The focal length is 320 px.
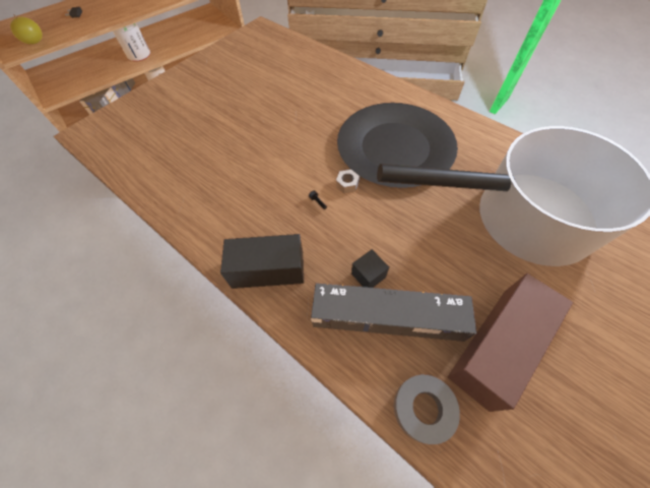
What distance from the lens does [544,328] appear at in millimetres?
344

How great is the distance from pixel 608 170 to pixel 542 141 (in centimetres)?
9.2

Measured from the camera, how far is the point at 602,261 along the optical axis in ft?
1.46

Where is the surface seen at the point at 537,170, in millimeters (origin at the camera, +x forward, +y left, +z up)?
(507, -336, 116)

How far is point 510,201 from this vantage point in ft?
1.34

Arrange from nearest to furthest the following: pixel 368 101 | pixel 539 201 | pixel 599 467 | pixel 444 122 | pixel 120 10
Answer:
pixel 599 467 < pixel 539 201 < pixel 444 122 < pixel 368 101 < pixel 120 10

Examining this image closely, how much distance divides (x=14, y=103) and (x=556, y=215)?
232.4 cm

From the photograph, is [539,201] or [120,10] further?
[120,10]

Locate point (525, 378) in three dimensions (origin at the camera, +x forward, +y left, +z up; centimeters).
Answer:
(32.0, -20.0, -13.4)

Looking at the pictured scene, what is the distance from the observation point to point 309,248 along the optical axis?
467mm

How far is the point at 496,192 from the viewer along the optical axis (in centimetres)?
43.8

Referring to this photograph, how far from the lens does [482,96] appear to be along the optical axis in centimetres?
155.1

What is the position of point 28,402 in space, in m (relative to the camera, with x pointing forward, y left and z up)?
(0.933, 0.859, -0.458)

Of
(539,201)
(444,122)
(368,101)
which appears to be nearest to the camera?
(539,201)

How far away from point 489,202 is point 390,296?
211 millimetres

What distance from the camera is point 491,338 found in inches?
13.40

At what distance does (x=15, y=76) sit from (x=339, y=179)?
1.00 meters

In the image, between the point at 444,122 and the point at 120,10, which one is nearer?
the point at 444,122

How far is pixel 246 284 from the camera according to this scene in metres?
0.43

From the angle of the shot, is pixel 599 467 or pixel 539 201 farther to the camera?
pixel 539 201

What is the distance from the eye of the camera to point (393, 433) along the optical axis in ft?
1.15

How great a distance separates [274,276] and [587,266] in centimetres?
42.5

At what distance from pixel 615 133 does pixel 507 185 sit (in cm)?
150.1
